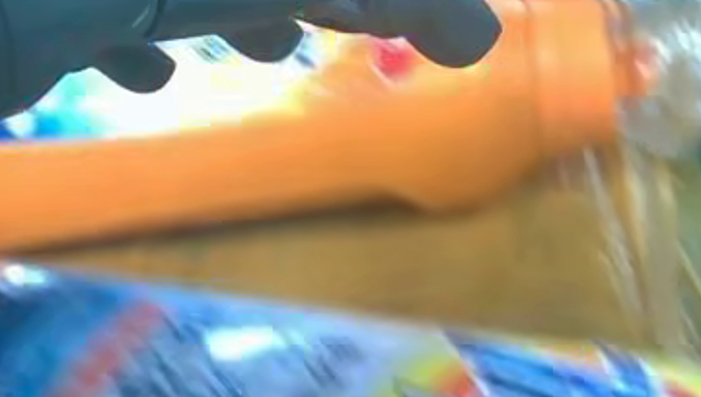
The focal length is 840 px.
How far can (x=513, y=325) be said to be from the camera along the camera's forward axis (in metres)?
0.255

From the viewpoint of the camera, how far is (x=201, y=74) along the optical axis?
29.2 cm

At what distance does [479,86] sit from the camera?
0.281 metres

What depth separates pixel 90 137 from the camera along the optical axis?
29.1 cm
